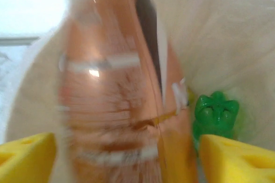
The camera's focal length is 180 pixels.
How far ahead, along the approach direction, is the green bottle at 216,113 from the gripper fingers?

Around 146mm.

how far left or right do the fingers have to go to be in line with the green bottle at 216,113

Right: 126mm.

